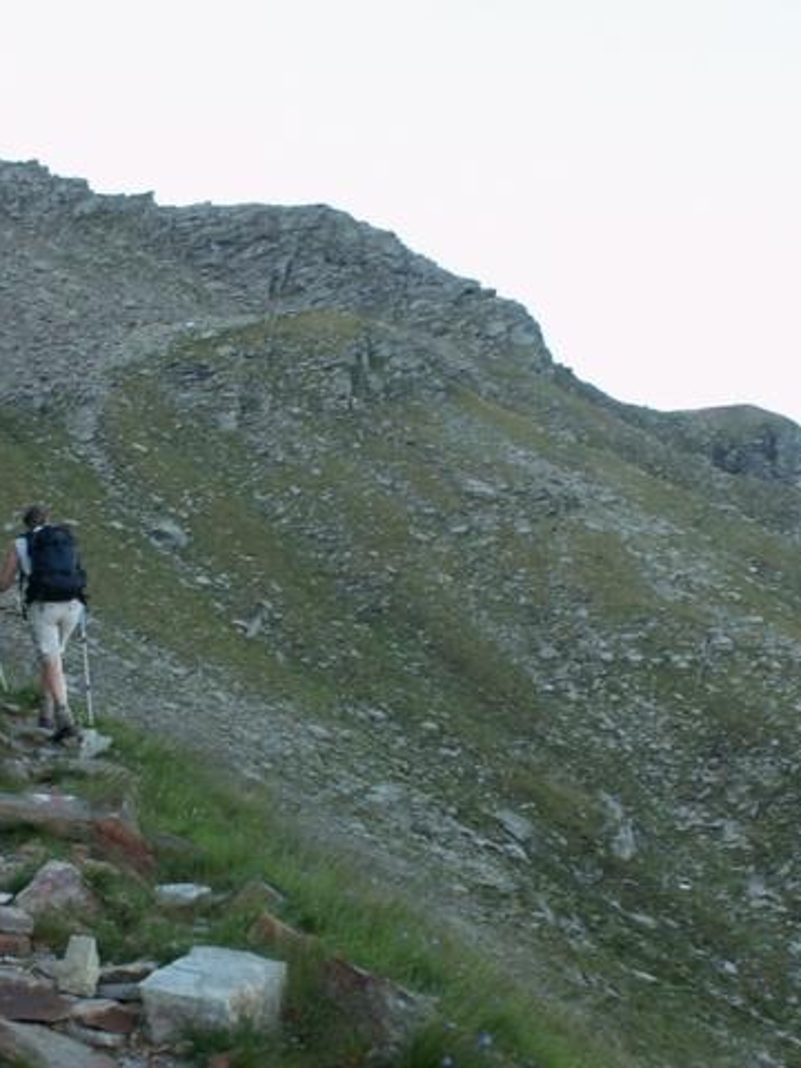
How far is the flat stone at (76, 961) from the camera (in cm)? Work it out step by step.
Edges: (78, 934), (78, 996)
Real size ≈ 36.1 cm
Size in the image = 996 − 934 = 62 px
Focal length ≈ 1480 px
Depth = focal length × real size / size in the image = 1480 × 36.1 / 62 = 861.7 cm
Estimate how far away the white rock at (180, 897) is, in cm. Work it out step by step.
Edges: (154, 896), (213, 894)
Real size ≈ 40.6 cm
Size in the image = √((213 − 154)² + (896 − 894)²) = 59 px
Depth = focal length × real size / size in the image = 1480 × 40.6 / 59 = 1018.4 cm
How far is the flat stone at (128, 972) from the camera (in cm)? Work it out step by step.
Edges: (100, 972), (157, 967)
Real size ≈ 33.4 cm
Size in the image = √((157 − 100)² + (972 − 967)²) = 57 px
Depth = focal length × real size / size in the image = 1480 × 33.4 / 57 = 867.2 cm
